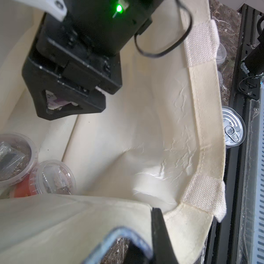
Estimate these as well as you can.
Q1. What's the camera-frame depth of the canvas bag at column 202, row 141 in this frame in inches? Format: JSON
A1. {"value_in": 6}

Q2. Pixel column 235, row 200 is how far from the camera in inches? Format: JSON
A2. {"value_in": 11}

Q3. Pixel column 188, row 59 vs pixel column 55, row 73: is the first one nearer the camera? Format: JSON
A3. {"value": false}

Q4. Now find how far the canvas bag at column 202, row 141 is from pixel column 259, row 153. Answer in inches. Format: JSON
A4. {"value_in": 12}

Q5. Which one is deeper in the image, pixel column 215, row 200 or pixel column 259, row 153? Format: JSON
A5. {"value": "pixel column 259, row 153"}

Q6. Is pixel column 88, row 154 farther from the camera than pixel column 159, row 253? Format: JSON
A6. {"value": true}

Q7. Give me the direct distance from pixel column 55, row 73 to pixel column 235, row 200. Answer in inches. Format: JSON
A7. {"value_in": 15}

